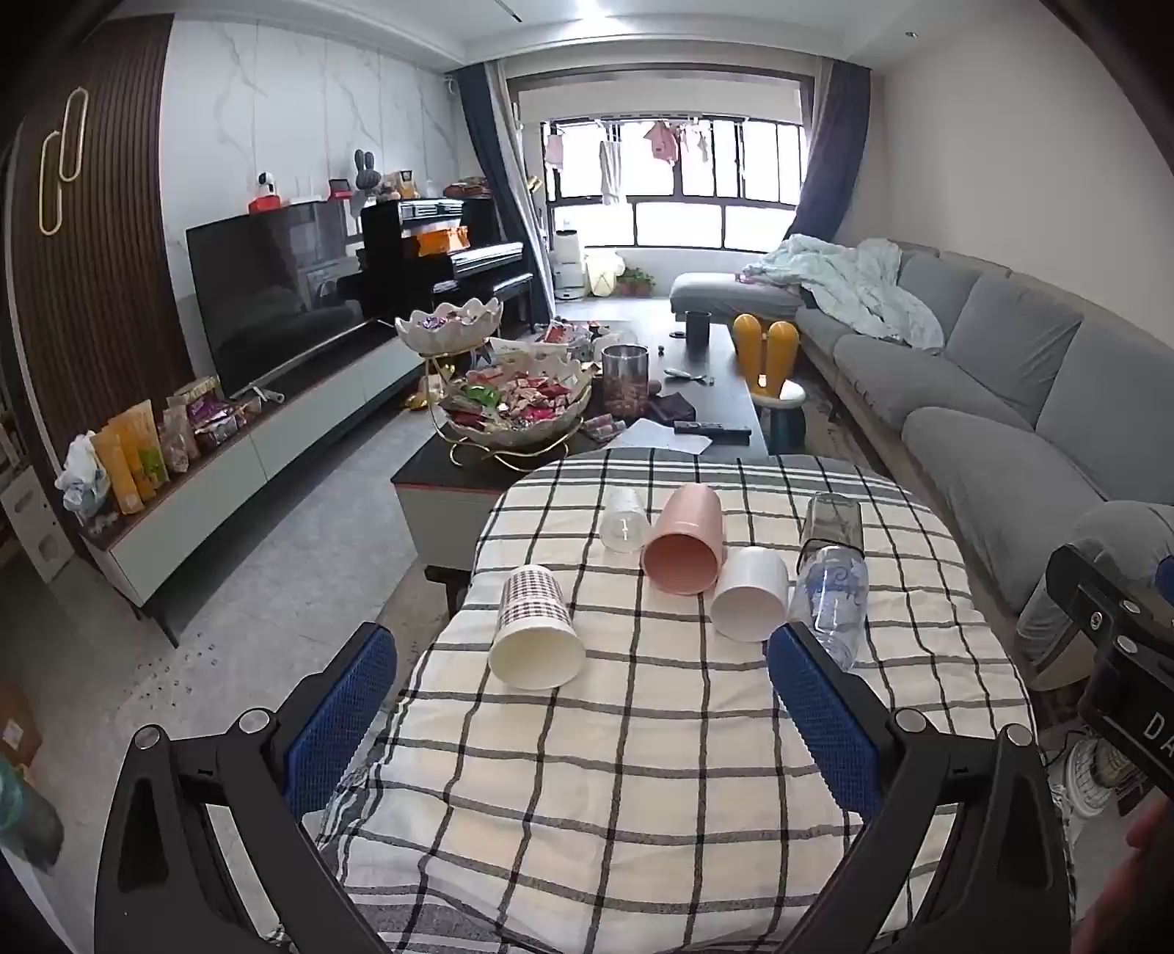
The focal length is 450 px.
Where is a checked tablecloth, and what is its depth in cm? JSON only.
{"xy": [661, 734], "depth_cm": 30.1}
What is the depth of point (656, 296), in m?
4.261
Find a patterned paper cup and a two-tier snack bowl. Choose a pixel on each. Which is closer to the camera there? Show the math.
Patterned paper cup: pixel (534, 635), depth ≈ 31.4 cm
Two-tier snack bowl: pixel (514, 412), depth ≈ 77.7 cm
Depths: 31.4 < 77.7
Closer to the camera: patterned paper cup
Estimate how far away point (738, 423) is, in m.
0.898
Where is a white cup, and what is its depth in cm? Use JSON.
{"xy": [753, 593], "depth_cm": 33.6}
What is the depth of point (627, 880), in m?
0.209
